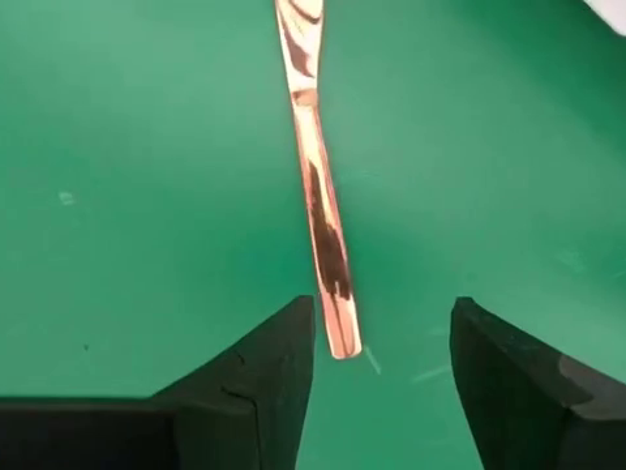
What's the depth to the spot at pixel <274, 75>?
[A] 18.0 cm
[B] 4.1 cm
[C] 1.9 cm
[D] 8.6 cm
[A]

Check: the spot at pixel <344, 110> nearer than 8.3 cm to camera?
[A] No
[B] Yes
[A]

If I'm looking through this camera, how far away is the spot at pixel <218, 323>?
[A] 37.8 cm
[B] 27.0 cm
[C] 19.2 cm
[C]

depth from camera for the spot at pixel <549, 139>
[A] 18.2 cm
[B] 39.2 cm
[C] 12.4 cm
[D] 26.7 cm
[A]

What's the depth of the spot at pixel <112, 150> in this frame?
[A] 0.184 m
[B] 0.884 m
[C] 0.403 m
[A]

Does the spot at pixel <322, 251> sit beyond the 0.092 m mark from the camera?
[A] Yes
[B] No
[A]

